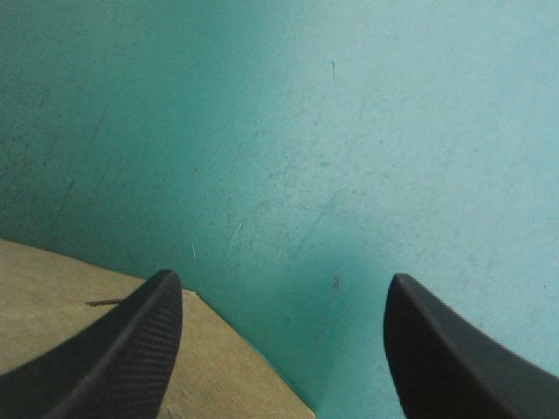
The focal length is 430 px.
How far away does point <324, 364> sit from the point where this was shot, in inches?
10.5 inches from the camera.

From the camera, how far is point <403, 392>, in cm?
I'd estimate 10.7 centimetres.

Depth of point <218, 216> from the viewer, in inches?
It's 11.3 inches away.

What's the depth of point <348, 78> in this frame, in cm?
Maybe 28.9 centimetres.

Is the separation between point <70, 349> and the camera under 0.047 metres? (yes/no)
No

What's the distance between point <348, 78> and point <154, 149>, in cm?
The distance is about 14.2 centimetres.

